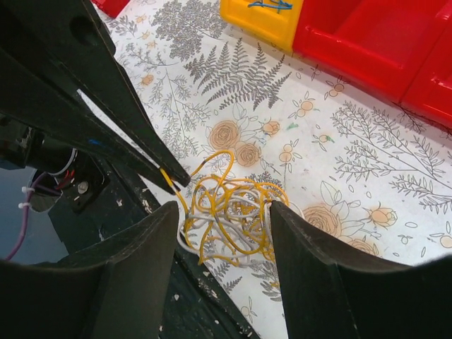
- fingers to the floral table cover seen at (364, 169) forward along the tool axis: 0.085 m
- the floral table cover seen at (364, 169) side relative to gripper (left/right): right
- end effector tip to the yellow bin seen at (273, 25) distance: 0.238 m
